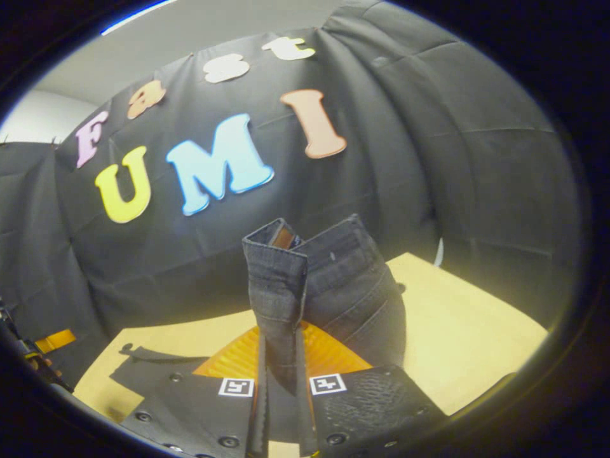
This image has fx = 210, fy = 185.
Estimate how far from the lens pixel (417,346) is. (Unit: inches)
10.1 in.
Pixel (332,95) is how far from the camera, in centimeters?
63.6 cm.
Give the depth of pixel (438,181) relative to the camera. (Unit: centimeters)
61.1 cm.
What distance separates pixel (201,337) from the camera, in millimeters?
443 mm.
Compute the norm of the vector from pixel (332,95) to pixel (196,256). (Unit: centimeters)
85.2 cm.
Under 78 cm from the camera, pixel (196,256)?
Yes.
